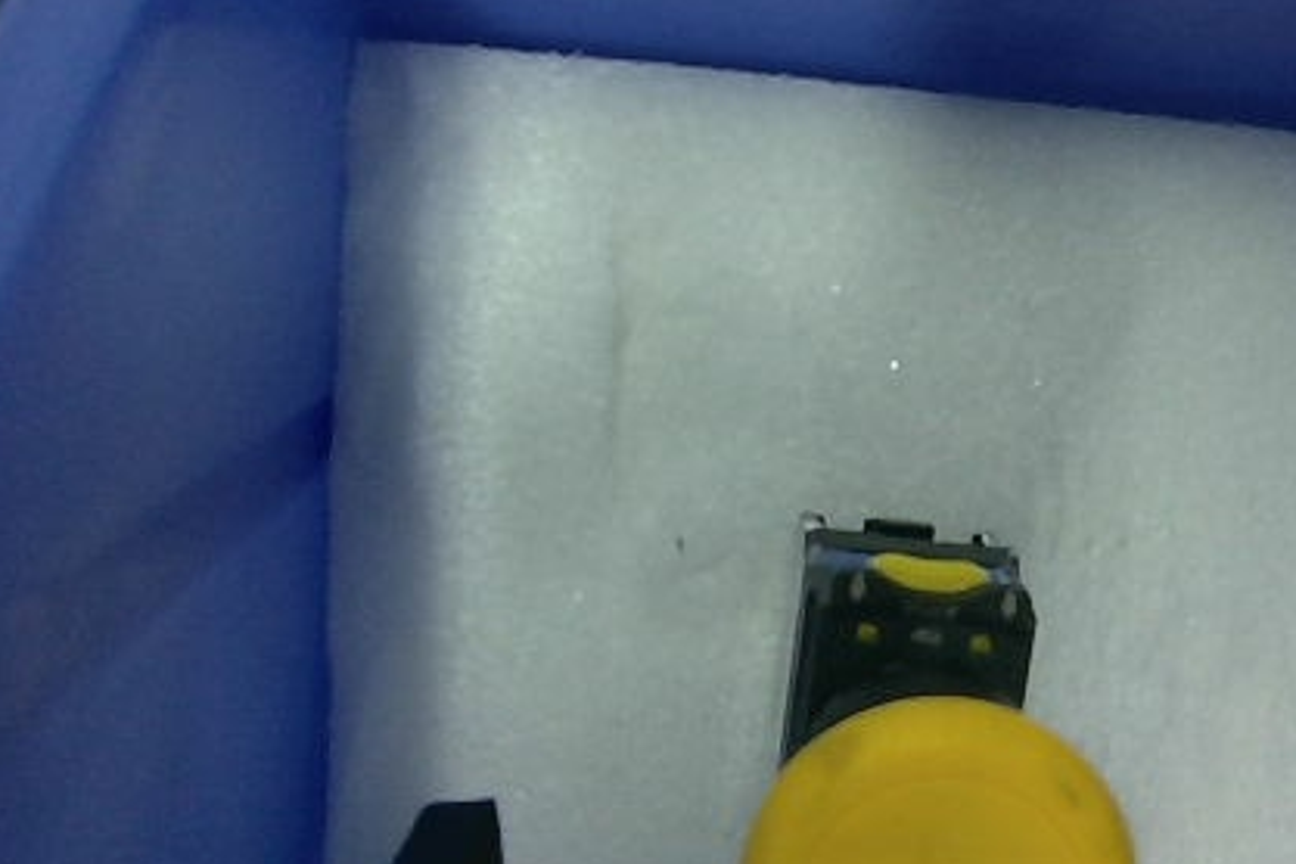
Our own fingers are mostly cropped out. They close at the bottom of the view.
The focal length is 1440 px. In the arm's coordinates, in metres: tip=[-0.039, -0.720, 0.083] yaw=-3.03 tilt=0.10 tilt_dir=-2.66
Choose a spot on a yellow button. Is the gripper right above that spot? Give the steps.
Yellow button: pixel (940, 862)
Spot straight below the gripper: (931, 833)
Error right in the image: about -0.003 m
Error up in the image: about 0.008 m, ignoring height (the point only appears below the landing spot because of the viewpoint)
Image right, in the arm's axes = (cos(yaw), sin(yaw)) = (cos(-3.03), sin(-3.03)) = (-0.994, -0.111)
Image up, in the arm's axes = (-sin(yaw), cos(yaw)) = (0.111, -0.994)
Move = error right * image right + error up * image up = -0.003 * (-0.994, -0.111) + 0.008 * (0.111, -0.994) = (0.004, -0.008) m
Target = tip + move = (-0.039, -0.720) + (0.004, -0.008) = (-0.035, -0.728) m
Distance to move = sqrt(0.004^2 + (-0.008)^2) = 0.009 m
Lined up (within 0.02 m)? 0.009 < 0.02, so yes
